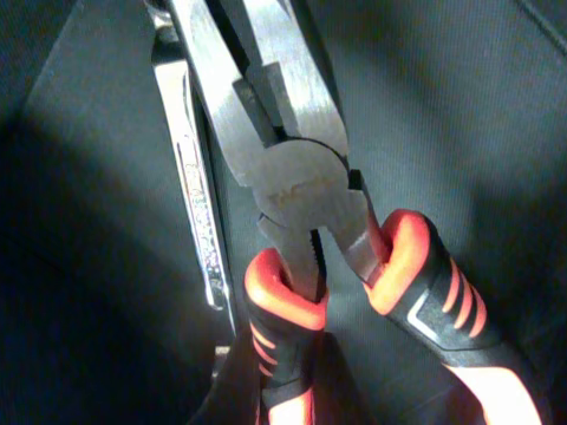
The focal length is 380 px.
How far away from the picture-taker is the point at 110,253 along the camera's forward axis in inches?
6.02

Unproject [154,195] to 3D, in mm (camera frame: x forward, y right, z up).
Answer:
(141, -47, 6)

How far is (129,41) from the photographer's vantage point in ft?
0.396

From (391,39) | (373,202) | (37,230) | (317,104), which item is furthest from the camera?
(37,230)

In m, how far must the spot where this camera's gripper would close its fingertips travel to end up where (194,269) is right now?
0.067

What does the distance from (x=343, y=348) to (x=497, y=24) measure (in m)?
0.124

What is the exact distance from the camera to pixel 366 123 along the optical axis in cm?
12.0

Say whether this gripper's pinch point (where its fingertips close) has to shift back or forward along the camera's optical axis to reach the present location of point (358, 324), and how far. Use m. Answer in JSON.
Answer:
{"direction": "forward", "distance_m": 0.055}

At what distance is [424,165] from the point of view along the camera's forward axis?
12.3cm

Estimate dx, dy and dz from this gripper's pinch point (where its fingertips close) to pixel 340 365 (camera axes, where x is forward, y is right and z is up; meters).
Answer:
(-0.020, 0.011, 0.005)

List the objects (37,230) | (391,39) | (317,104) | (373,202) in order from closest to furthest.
(317,104) → (391,39) → (373,202) → (37,230)

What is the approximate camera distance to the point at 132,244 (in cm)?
15.0

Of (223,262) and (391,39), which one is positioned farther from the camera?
(223,262)

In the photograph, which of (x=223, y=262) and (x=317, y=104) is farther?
(x=223, y=262)

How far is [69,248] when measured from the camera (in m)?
0.155

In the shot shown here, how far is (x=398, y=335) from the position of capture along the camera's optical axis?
0.490 feet

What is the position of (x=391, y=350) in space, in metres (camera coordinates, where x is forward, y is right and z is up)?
(0.152, 0.043, -0.055)

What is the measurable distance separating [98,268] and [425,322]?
12.9 cm

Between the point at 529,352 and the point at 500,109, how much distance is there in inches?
3.64

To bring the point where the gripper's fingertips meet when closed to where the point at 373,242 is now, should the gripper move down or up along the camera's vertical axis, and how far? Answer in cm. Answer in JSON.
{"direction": "up", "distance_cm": 2.8}

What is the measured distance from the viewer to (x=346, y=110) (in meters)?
0.120

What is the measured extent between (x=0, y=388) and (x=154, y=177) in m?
0.081

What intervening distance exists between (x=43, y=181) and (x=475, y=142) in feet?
0.502

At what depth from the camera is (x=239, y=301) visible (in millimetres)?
152

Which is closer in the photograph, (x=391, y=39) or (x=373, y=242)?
(x=373, y=242)

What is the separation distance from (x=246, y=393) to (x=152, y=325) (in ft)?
0.369

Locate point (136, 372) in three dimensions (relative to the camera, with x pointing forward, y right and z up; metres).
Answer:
(0.157, -0.060, -0.066)
